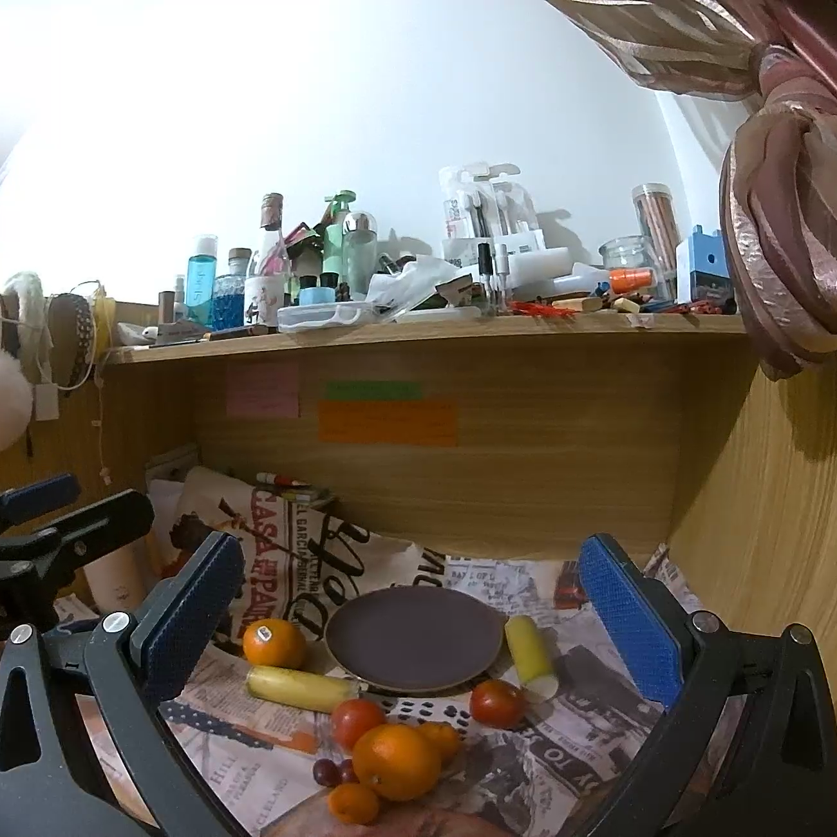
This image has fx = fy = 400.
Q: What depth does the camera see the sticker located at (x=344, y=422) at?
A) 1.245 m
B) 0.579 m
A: B
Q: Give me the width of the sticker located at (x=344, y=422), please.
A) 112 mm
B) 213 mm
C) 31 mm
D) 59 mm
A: D
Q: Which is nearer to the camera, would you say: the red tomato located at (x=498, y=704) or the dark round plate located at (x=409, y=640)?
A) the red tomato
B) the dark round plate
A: A
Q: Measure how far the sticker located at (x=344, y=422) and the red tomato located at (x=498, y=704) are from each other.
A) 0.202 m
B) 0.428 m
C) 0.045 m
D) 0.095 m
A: B
